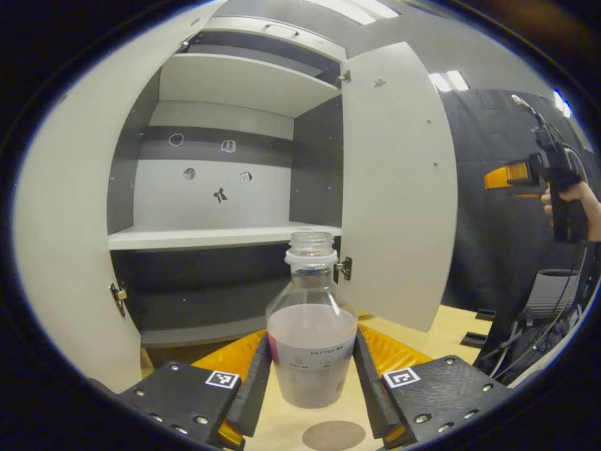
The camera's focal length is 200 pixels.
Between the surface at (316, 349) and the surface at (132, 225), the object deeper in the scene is the surface at (132, 225).
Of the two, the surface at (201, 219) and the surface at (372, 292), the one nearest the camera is the surface at (372, 292).
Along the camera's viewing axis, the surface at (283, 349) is 98 millimeters out.
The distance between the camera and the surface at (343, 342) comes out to 97 millimeters.
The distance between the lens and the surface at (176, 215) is 505 millimeters.
